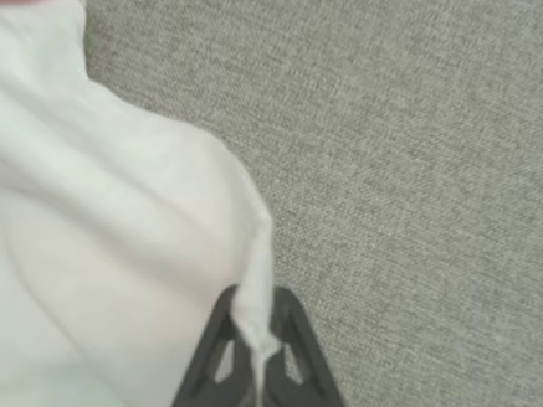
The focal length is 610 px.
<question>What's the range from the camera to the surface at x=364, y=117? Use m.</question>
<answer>0.166</answer>
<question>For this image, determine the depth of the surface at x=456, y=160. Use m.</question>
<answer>0.167</answer>
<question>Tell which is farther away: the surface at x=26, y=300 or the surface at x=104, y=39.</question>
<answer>surface at x=104, y=39</answer>
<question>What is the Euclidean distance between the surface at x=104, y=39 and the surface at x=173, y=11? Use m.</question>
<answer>0.020</answer>
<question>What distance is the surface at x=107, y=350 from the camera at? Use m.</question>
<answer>0.124</answer>
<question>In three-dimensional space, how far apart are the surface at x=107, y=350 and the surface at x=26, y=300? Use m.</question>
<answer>0.021</answer>
